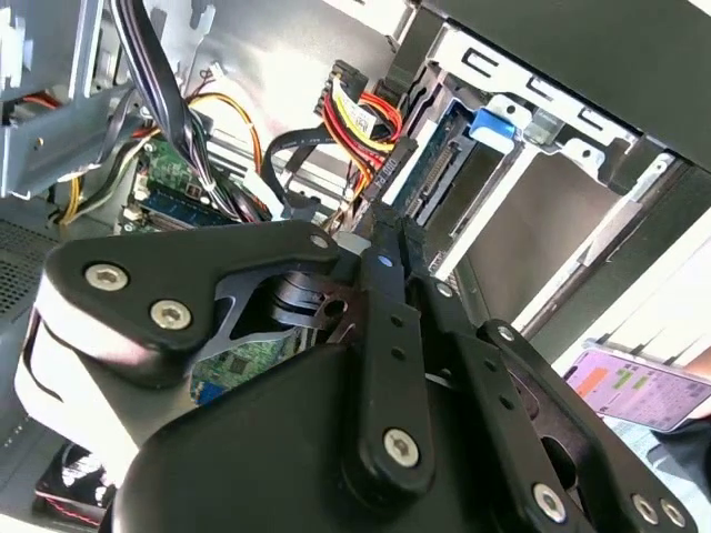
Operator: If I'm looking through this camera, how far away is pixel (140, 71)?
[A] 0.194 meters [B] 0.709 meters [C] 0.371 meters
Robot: [A] 0.194 meters
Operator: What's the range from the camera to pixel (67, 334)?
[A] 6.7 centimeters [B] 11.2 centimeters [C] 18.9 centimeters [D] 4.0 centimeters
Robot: [A] 6.7 centimeters
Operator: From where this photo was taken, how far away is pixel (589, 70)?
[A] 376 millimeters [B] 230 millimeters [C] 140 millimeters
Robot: [C] 140 millimeters
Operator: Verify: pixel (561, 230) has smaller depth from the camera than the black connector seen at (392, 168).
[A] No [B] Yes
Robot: [A] No
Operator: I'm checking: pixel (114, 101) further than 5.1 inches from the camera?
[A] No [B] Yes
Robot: [B] Yes
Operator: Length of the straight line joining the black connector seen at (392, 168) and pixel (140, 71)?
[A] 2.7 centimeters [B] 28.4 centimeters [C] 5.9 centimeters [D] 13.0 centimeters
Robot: [D] 13.0 centimeters
